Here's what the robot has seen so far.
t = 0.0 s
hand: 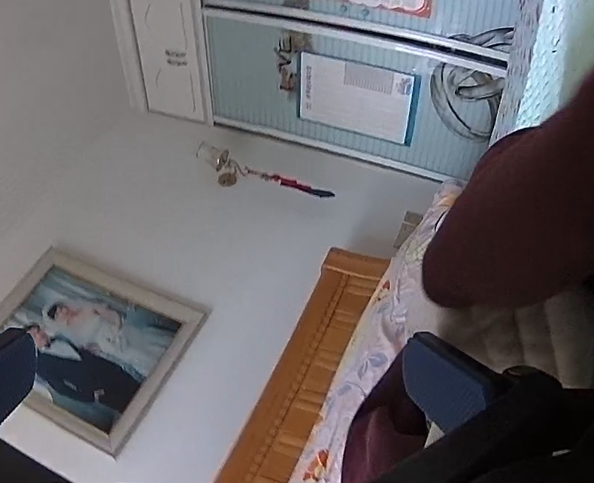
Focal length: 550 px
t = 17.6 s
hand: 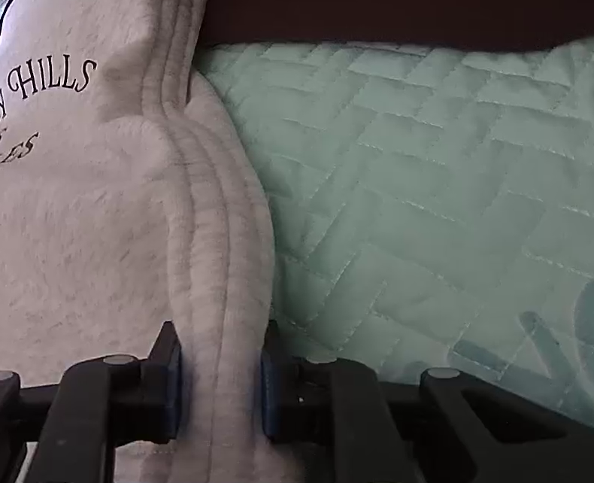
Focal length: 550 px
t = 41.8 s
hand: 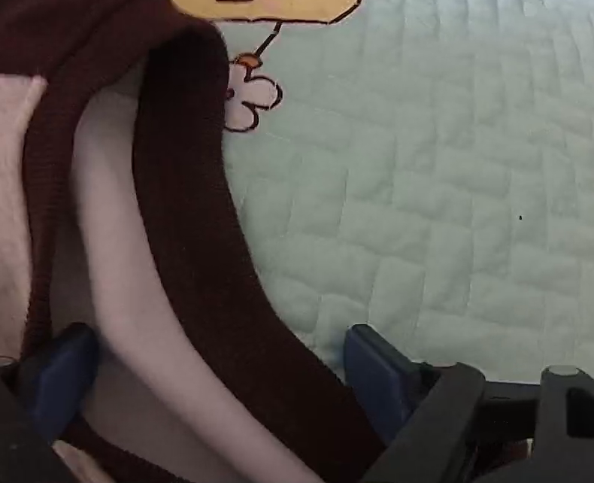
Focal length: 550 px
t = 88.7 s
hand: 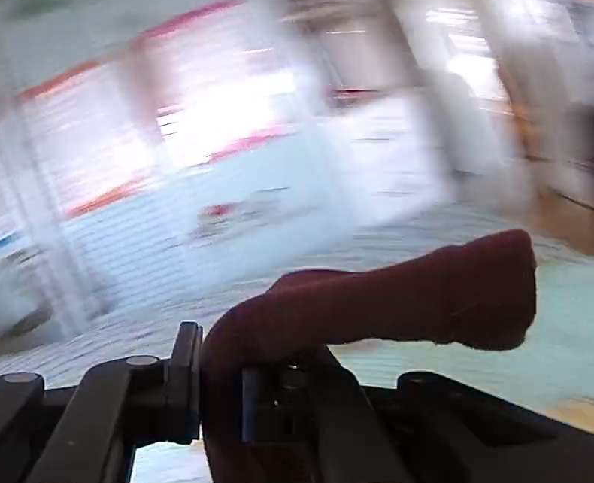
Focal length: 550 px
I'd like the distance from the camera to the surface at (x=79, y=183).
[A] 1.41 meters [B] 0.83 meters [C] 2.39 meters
[C]
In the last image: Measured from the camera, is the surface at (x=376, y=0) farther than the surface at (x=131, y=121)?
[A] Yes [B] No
[A]
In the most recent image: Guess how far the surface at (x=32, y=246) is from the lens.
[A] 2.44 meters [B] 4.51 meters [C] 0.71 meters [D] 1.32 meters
[A]
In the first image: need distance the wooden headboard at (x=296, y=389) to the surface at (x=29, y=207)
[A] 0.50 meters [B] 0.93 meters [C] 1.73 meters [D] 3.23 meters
[C]
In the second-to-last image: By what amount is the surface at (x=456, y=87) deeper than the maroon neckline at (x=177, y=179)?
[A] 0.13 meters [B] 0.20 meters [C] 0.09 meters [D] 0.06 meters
[D]
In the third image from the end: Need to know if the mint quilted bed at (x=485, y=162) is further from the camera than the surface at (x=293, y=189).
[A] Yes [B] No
[B]
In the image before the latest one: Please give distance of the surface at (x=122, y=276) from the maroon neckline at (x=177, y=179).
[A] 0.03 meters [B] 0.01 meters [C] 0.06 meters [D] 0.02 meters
[A]
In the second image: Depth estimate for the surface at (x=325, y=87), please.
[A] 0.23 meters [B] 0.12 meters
[A]
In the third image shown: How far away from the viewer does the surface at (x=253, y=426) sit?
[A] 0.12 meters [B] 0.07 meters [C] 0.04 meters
[A]
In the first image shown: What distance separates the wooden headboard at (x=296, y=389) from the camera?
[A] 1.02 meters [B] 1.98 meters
[B]
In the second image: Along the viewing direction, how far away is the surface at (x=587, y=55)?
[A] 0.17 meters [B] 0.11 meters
[A]
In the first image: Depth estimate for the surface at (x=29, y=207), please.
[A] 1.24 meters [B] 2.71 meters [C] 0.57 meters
[B]
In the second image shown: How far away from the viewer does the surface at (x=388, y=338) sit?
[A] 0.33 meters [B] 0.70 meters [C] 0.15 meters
[C]
